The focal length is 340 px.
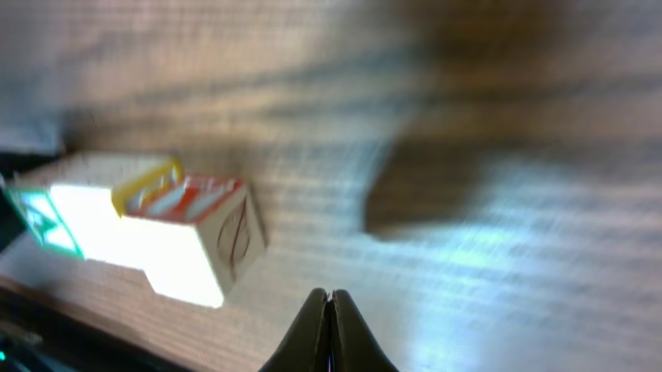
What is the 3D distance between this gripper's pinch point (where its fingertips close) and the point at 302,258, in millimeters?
33

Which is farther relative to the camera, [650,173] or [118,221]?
[118,221]

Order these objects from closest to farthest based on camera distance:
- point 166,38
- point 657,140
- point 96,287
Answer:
1. point 657,140
2. point 166,38
3. point 96,287

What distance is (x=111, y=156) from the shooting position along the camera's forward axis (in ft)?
0.447

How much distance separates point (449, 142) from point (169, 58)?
87 millimetres

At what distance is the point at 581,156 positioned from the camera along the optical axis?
0.244ft

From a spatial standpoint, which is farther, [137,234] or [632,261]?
[137,234]

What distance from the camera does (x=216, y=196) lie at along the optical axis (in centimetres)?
10.9

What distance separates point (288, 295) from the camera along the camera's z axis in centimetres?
14.0

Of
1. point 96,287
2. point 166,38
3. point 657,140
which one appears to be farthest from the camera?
point 96,287

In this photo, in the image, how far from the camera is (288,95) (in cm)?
9.4

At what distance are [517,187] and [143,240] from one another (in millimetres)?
108

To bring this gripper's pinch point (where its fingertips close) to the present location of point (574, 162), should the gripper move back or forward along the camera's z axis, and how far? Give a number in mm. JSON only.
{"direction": "back", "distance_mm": 19}

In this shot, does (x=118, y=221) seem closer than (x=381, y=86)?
No

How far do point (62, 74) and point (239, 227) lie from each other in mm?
91

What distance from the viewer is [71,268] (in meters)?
0.213

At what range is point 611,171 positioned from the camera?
0.074 metres

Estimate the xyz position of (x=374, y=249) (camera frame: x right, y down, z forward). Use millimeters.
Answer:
(15, 21, 110)

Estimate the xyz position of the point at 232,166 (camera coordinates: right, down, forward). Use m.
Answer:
(-0.033, -0.006, 0.116)

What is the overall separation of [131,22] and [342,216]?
8.9 centimetres

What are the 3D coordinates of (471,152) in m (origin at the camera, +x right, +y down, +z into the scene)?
(0.036, -0.008, 0.083)

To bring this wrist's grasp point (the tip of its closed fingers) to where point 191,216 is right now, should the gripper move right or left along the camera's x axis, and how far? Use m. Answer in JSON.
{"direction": "left", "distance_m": 0.040}

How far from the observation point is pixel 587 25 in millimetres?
63

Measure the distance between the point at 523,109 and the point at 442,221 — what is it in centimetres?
3.7

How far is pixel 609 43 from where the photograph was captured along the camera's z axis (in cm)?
6.3

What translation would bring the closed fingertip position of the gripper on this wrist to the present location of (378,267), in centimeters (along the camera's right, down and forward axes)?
(1.7, -0.7, 1.8)
